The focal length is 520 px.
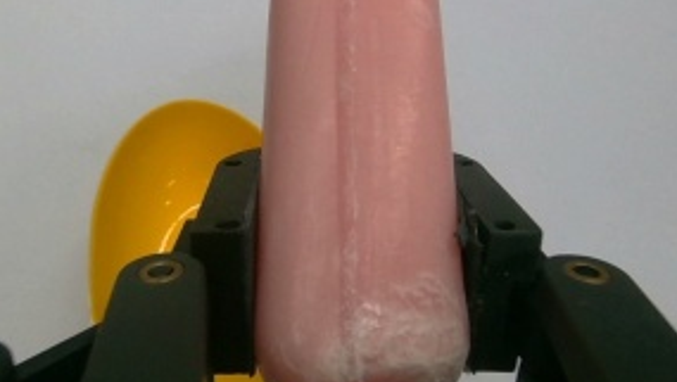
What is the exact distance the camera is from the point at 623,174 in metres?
0.253

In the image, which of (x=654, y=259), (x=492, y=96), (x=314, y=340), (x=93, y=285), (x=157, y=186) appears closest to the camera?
(x=314, y=340)

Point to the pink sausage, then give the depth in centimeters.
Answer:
(355, 157), 8.6 centimeters

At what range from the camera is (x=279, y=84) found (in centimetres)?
9.5

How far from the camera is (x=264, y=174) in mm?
93

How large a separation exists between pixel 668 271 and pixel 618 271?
0.188 m

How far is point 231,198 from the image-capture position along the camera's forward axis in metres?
0.089

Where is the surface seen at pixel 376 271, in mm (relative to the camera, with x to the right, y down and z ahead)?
(6, 13, 81)

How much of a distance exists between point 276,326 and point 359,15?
0.057 metres

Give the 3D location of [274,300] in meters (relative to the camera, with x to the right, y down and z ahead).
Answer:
(-0.010, 0.018, 0.082)

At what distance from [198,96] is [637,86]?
0.744 feet

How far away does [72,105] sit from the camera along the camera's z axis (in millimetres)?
232

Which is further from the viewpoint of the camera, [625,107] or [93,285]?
[625,107]

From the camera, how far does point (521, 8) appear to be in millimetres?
296

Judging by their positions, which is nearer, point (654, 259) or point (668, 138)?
point (654, 259)

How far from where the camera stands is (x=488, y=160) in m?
0.247

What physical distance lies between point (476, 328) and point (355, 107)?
0.042 m

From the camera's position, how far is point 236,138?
181mm

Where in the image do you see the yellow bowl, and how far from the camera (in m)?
(153, 228), 0.178 m
